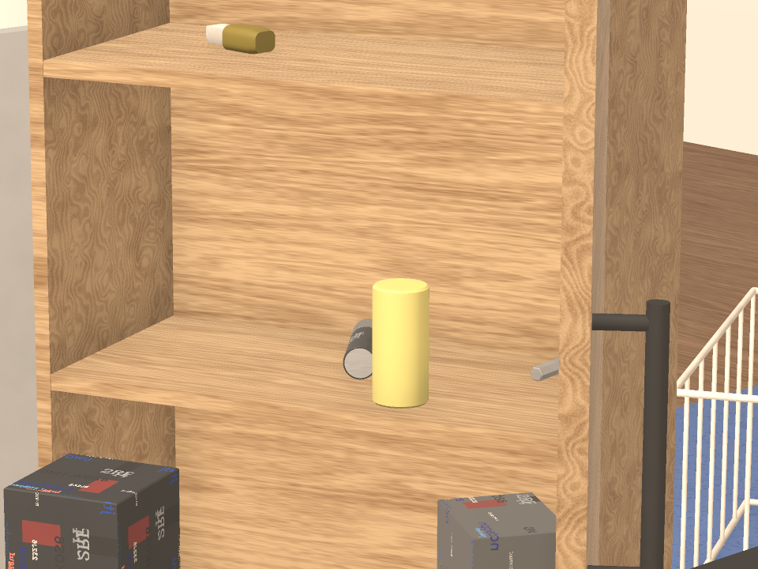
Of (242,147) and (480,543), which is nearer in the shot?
(480,543)

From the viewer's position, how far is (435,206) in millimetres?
1940

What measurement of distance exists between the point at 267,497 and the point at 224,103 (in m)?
0.27

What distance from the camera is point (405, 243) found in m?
1.95

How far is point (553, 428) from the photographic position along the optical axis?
70.07 inches

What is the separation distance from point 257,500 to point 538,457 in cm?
20.8

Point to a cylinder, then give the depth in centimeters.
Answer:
[400, 343], 180.9 centimeters

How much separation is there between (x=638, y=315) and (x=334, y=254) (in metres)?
0.60

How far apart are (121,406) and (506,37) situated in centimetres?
34.9

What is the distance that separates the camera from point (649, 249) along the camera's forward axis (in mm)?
1824

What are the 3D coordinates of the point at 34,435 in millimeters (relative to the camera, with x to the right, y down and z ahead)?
(-284, 124, 2524)

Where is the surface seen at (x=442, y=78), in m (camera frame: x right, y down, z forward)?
(0.037, -0.120, 1.788)

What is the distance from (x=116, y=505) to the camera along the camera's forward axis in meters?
1.62

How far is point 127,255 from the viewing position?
1.97 metres

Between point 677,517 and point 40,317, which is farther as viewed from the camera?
point 677,517

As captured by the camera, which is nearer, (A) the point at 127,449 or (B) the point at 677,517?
(A) the point at 127,449

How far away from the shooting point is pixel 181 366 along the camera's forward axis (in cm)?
191.1

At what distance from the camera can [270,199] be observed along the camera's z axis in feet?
6.52
